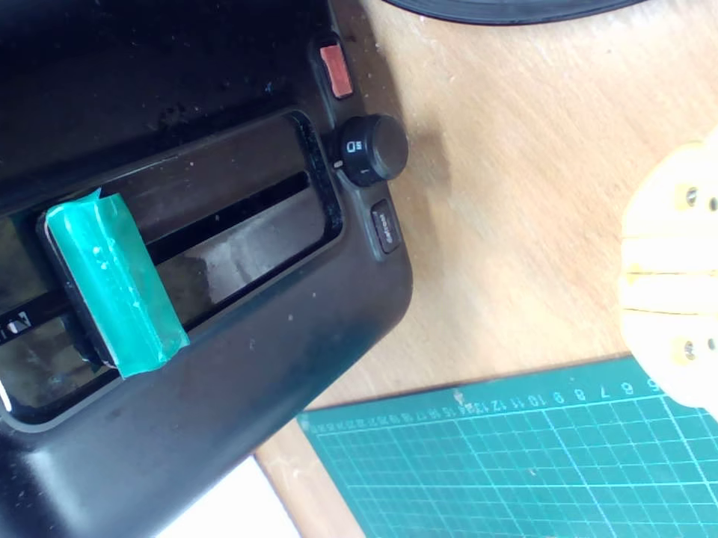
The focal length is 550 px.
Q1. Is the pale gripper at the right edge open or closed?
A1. It looks closed, with its pale fingers close together.

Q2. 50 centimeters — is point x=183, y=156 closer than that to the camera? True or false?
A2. true

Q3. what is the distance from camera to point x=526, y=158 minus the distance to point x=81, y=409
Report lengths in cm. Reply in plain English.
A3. Subtracting the depth of point x=81, y=409 from that of point x=526, y=158 gives 10.9 centimeters.

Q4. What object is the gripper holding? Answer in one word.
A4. Nothing

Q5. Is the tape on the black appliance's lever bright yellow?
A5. No, the tape on the lever is green.

